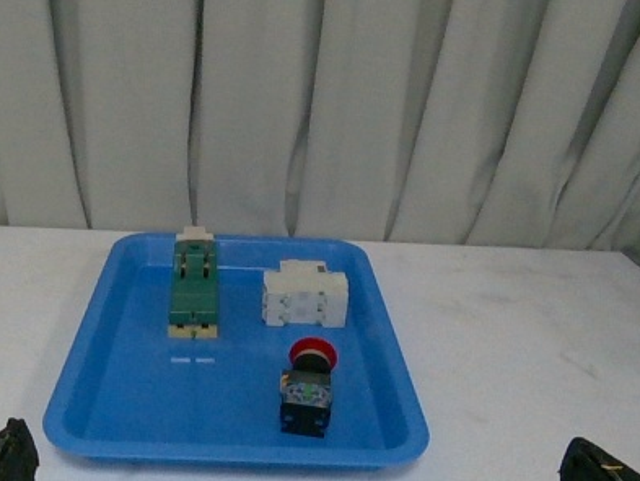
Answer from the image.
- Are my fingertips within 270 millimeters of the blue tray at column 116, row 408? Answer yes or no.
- No.
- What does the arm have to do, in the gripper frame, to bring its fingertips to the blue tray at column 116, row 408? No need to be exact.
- You'd move 9 centimeters to the left, 26 centimeters down and 31 centimeters forward.
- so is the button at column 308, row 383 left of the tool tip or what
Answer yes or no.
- No.
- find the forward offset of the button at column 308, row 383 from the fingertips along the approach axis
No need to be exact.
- The button at column 308, row 383 is 30 centimeters ahead.
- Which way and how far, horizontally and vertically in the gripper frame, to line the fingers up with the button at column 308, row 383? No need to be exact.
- The sideways and vertical offset from the gripper's axis to the button at column 308, row 383 is 5 centimeters to the right and 23 centimeters down.
